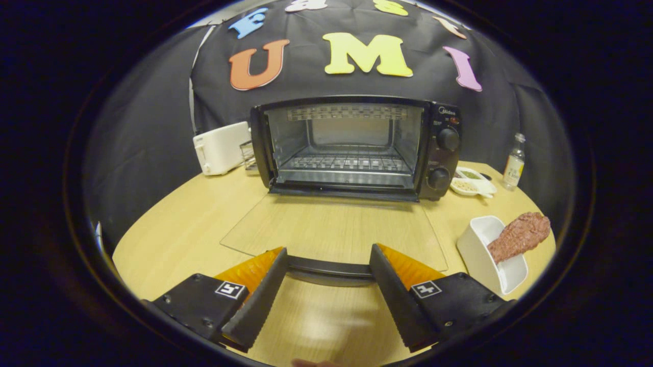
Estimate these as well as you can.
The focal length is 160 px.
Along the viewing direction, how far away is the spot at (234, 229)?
22.8 cm

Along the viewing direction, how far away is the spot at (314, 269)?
13.9 cm

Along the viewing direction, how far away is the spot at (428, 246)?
18.3 cm

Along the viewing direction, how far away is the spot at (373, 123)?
38.2 cm

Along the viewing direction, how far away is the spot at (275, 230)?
23.1 cm

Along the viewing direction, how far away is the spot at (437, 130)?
19.1 cm

